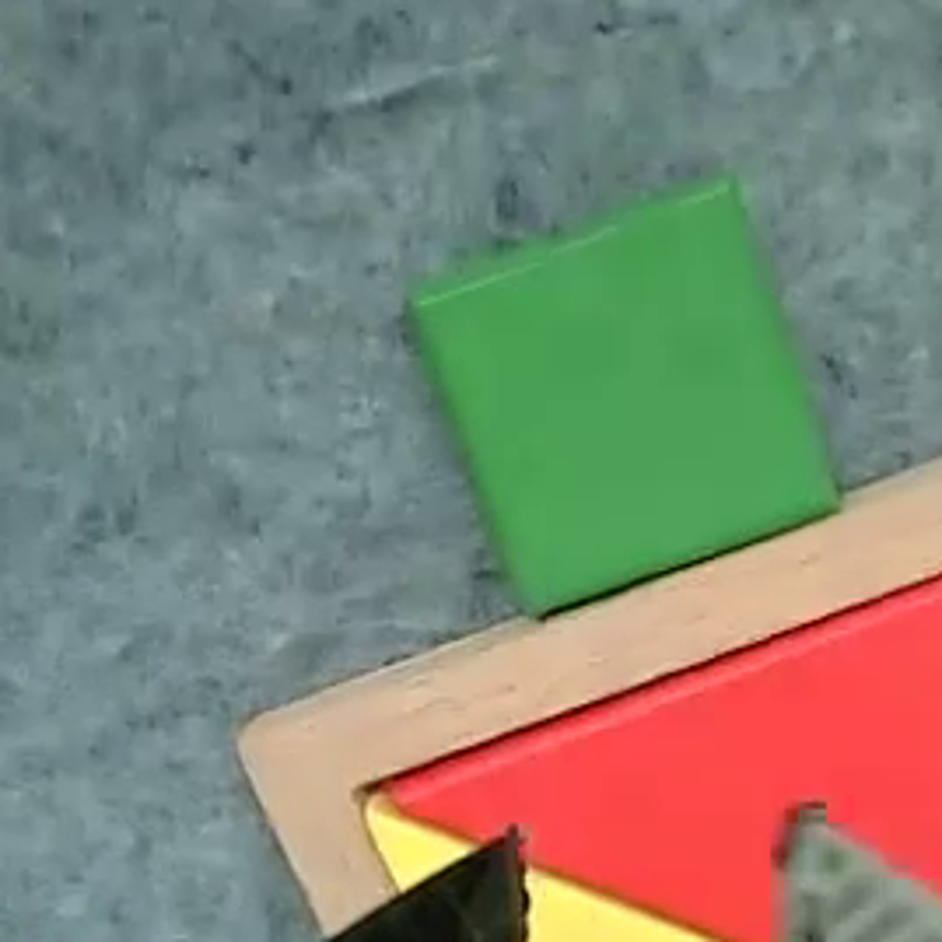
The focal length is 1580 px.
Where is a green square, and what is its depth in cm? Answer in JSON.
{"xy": [614, 358], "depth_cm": 16.3}
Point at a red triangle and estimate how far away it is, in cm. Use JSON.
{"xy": [940, 709], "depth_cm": 17.0}
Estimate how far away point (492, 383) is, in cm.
16.4
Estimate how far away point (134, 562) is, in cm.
18.0
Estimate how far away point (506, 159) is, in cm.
16.6
